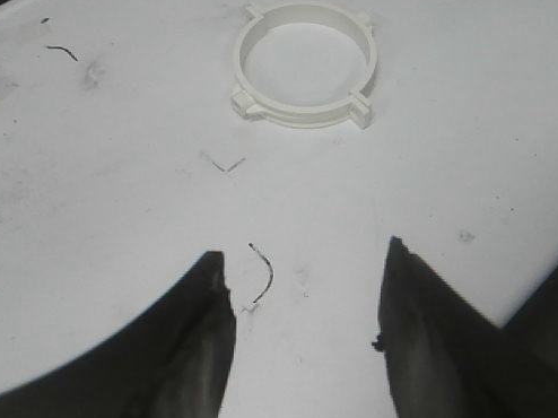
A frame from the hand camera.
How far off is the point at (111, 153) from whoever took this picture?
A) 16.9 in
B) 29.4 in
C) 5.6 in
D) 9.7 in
A
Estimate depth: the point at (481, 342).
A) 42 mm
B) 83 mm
B
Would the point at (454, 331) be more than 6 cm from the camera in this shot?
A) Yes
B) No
A
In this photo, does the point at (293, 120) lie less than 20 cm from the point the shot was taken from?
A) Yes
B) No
B
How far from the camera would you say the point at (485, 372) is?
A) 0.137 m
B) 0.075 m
B
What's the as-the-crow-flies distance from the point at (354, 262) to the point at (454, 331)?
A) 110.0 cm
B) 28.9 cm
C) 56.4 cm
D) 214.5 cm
B
